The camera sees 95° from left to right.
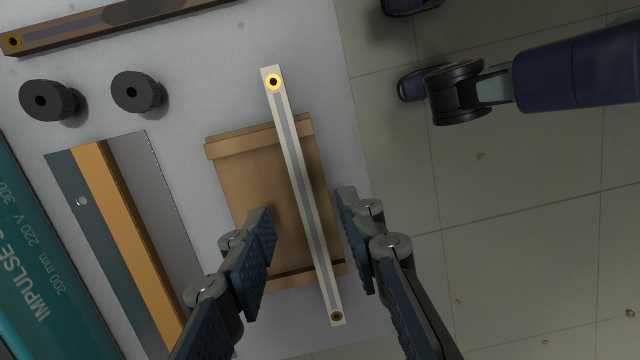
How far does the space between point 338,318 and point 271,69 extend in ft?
0.66

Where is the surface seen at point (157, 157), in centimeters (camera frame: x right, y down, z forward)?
(-12.4, -1.7, 22.4)

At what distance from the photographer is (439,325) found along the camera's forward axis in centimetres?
7.8

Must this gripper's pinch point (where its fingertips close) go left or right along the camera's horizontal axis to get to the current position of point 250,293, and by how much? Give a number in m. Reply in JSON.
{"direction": "left", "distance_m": 0.020}

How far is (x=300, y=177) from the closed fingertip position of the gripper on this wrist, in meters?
0.05

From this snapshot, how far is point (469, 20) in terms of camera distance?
909 mm

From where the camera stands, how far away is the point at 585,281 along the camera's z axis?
3.929 ft

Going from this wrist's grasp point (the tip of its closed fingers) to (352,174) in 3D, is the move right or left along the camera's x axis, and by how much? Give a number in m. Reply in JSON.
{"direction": "right", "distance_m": 0.034}

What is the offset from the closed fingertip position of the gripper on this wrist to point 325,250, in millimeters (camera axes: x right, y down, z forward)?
(13, 27, 59)

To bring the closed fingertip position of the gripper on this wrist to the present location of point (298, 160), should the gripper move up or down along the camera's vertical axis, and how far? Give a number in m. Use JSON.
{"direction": "up", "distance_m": 0.042}

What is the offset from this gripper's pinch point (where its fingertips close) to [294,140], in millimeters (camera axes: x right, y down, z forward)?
(-9, -55, 34)

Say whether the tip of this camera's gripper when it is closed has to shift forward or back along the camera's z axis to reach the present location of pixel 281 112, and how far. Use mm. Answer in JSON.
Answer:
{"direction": "forward", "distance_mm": 29}

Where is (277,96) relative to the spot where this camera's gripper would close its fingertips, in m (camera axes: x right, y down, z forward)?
(-0.020, -0.083, 0.026)

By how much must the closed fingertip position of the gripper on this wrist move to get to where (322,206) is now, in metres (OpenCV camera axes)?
(0.010, -0.007, 0.068)

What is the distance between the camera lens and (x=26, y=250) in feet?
0.69

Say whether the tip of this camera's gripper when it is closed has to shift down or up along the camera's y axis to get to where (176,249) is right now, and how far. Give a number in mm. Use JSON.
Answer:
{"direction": "down", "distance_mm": 30}

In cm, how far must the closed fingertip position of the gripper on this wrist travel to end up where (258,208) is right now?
3.3

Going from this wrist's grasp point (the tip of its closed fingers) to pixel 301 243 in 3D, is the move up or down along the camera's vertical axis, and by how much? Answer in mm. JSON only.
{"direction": "down", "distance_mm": 25}
